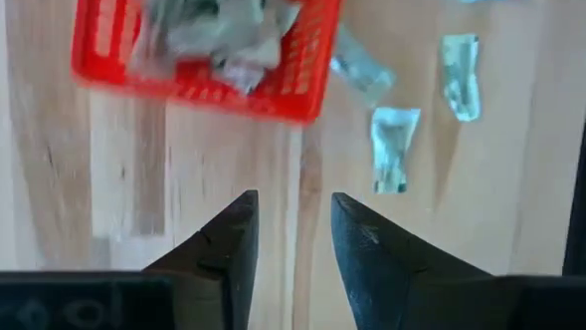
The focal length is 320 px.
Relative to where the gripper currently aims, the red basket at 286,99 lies 0.2 cm to the left and 2.3 cm up.
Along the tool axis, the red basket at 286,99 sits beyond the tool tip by 8.2 cm.
